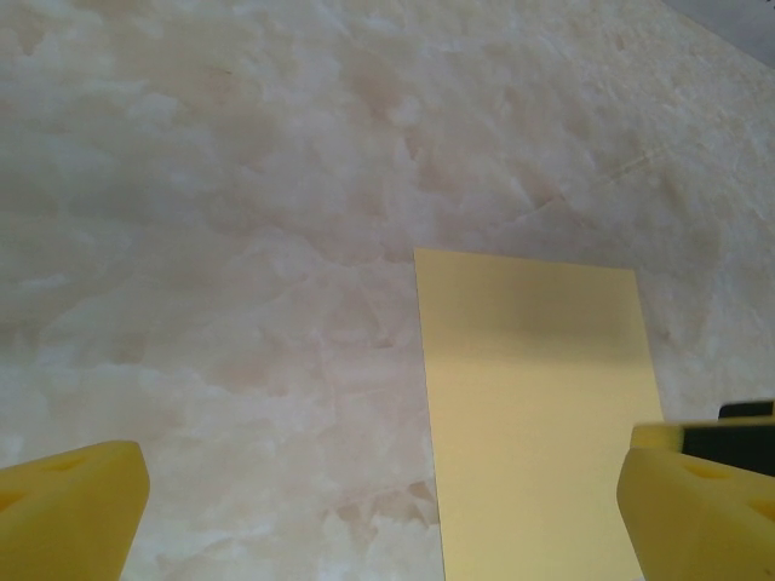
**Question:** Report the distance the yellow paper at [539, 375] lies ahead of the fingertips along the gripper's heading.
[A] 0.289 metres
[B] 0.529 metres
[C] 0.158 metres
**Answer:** [C]

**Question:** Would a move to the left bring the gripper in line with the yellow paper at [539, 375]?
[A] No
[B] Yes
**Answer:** [A]

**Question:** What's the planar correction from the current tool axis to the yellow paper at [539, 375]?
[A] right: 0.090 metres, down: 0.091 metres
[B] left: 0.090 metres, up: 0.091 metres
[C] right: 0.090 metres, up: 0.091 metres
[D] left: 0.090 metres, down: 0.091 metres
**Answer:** [A]

